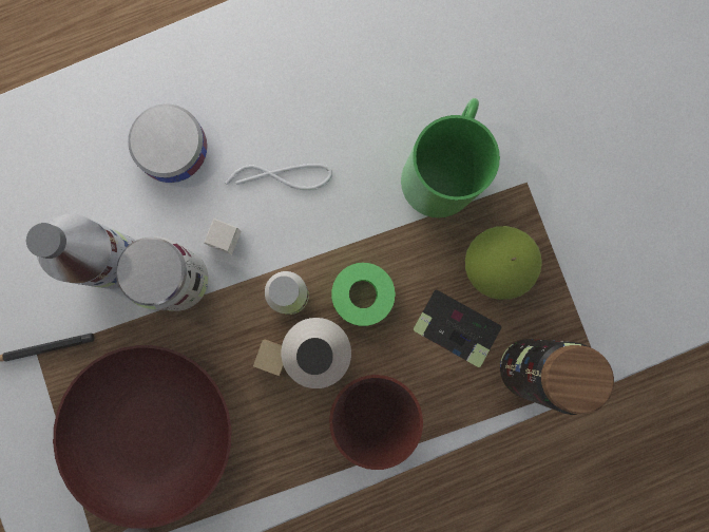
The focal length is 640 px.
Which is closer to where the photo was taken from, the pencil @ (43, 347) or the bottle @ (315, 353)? Going with the bottle.
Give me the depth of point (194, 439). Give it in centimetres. About 70.6 centimetres from the camera.
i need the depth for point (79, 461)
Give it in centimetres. 68.1 centimetres.
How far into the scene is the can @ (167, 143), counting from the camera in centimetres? 70.5 centimetres or so.
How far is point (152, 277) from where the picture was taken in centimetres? Somewhere near 60.8 centimetres.
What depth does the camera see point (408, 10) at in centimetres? It's roughly 76.7 centimetres from the lens.
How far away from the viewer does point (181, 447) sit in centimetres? Roughly 70.5 centimetres.
